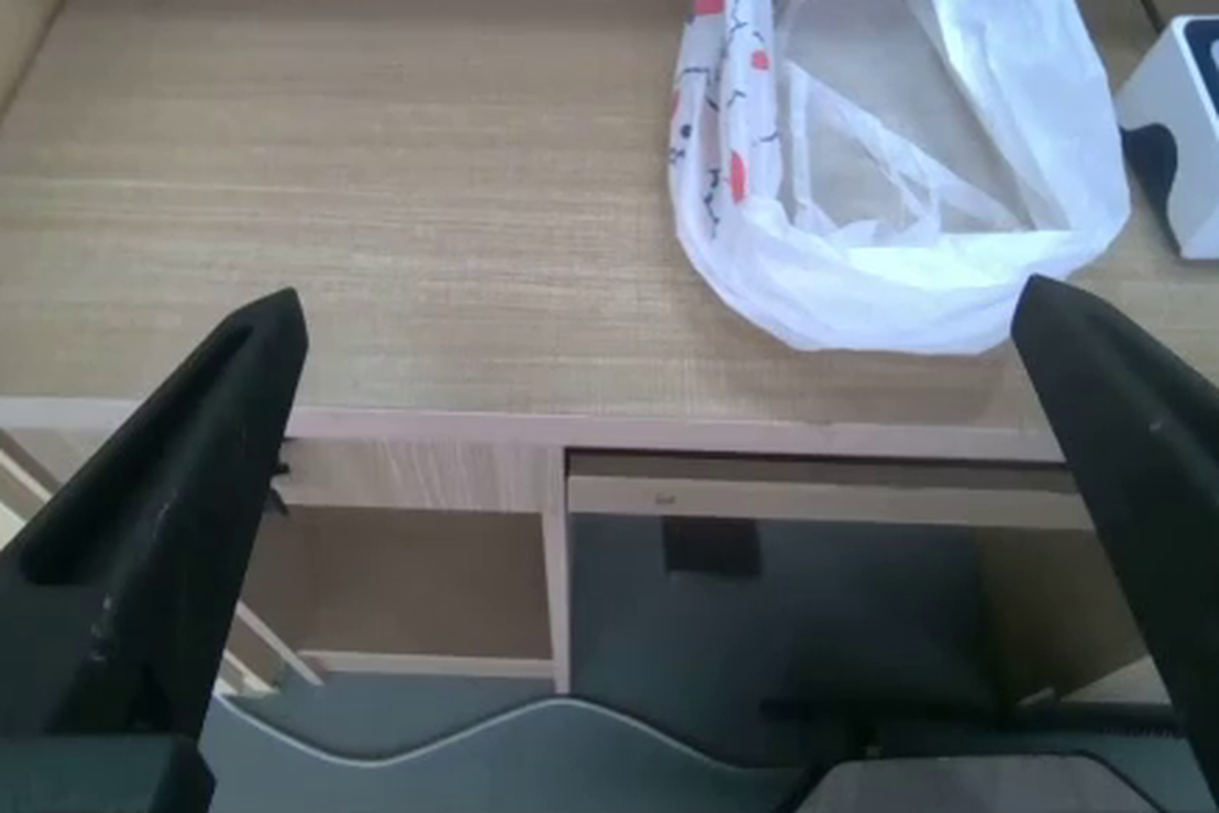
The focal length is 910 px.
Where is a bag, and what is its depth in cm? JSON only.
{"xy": [900, 174], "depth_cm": 48.1}
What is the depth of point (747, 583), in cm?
108.2
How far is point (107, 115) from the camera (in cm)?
49.5
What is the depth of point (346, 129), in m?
0.492
